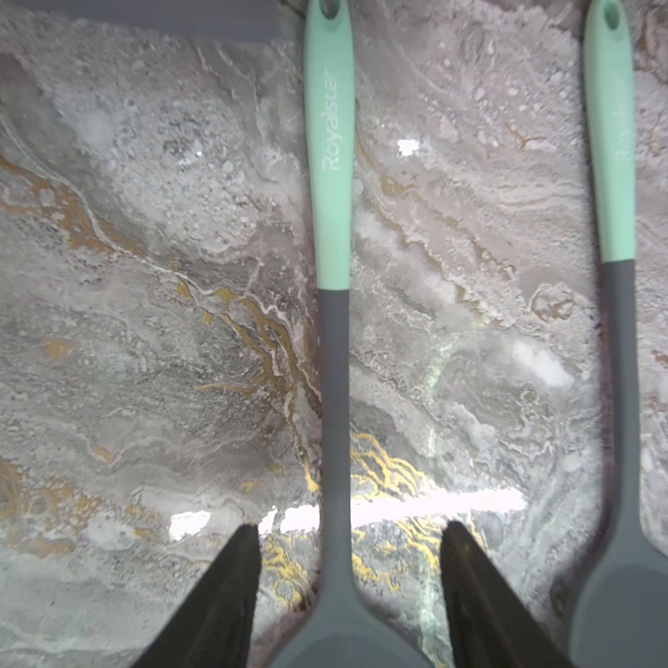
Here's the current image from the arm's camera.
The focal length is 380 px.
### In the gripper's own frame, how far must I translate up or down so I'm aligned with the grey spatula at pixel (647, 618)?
down: 95 mm

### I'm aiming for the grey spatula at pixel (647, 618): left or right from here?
right

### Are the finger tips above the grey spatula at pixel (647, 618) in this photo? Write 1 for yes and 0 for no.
1

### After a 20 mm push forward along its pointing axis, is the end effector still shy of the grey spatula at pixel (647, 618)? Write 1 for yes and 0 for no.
1

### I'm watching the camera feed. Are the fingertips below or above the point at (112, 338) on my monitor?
below

